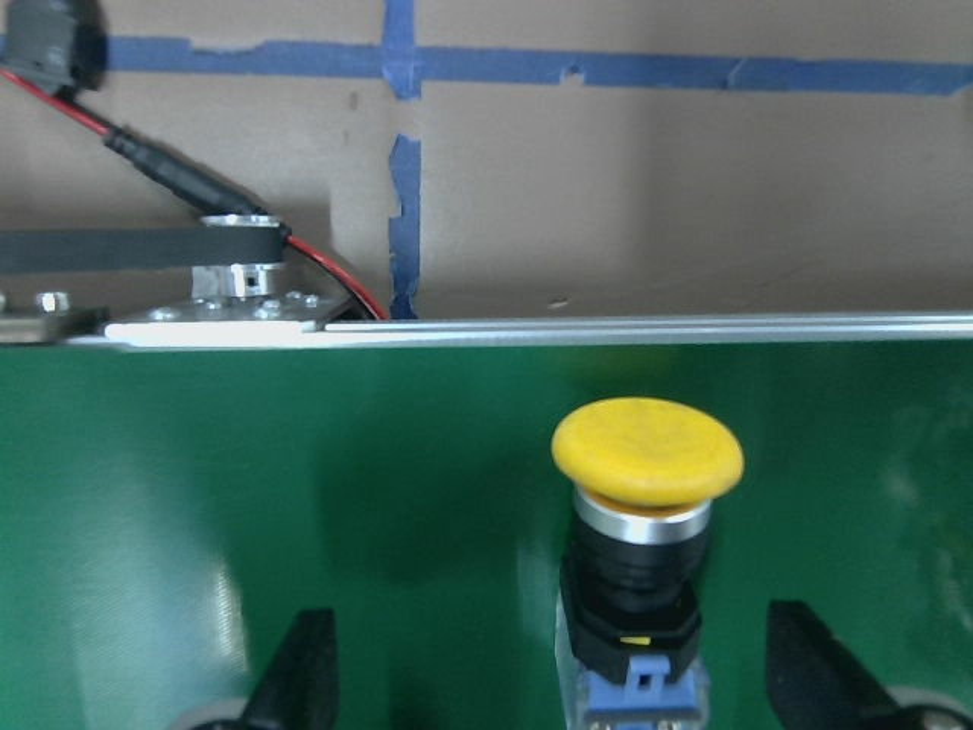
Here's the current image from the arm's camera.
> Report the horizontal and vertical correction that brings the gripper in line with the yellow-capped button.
Right: 0.019 metres, up: 0.041 metres.
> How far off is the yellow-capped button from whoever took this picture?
0.148 metres.
